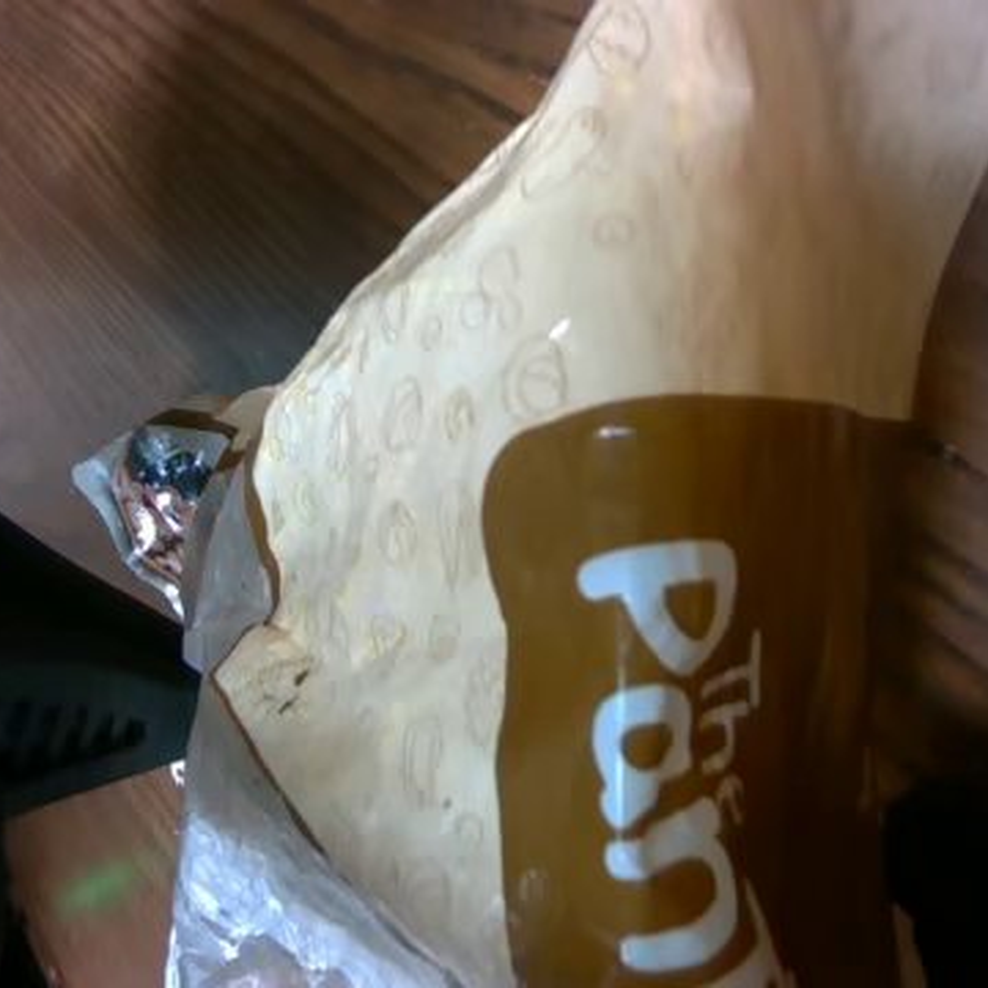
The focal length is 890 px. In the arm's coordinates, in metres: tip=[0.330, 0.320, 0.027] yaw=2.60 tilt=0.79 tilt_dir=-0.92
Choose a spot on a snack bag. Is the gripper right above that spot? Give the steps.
Snack bag: pixel (542, 698)
Going straight down, the gripper lands at: (473, 816)
Offset right in the picture ≈ 0.019 m
Offset up in the picture ≈ 0.022 m
Picture right, in the arm's axes = (cos(yaw), sin(yaw)) = (cos(2.60), sin(2.60)) = (-0.857, 0.516)
Picture up, in the arm's axes = (-sin(yaw), cos(yaw)) = (-0.516, -0.857)
Move = offset right * picture right + offset up * picture up = 0.019 * (-0.857, 0.516) + 0.022 * (-0.516, -0.857) = (-0.028, -0.009) m
Target = tip + move = (0.330, 0.320) + (-0.028, -0.009) = (0.302, 0.311) m
Distance to move = sqrt((-0.028)^2 + (-0.009)^2) = 0.029 m
Lined up (within 0.02 m)? 0.029 >= 0.02, so no
